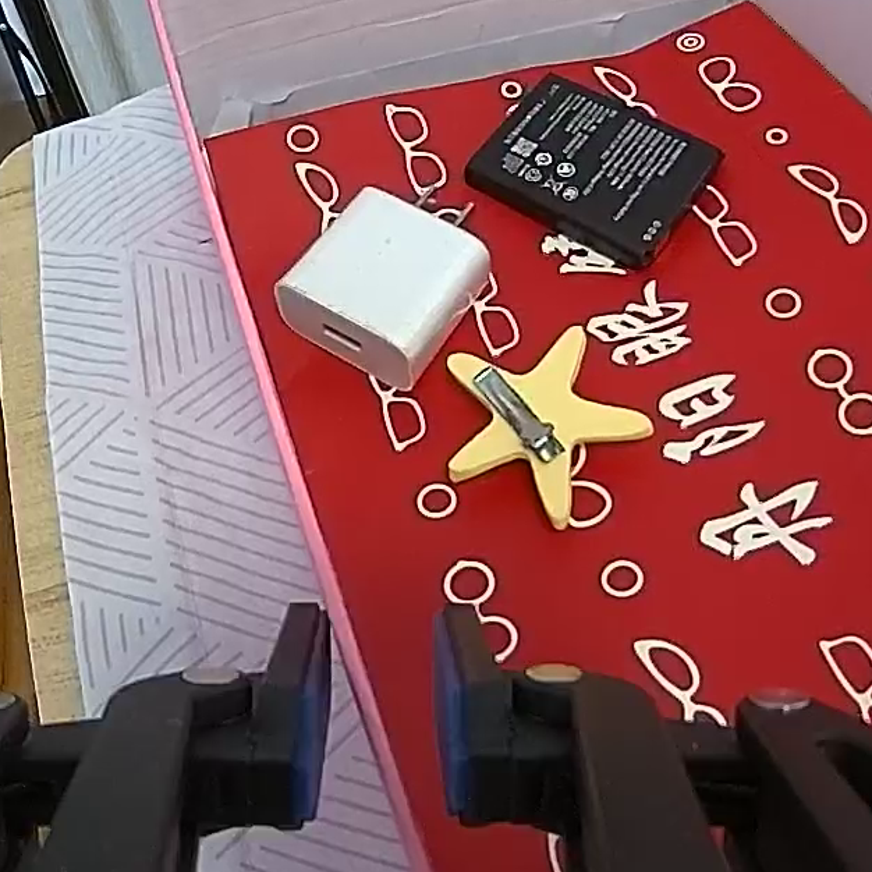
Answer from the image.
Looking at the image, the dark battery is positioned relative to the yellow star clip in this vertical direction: up.
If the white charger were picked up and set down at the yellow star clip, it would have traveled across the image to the right.
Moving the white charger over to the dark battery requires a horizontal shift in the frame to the right.
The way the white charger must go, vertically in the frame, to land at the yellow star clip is down.
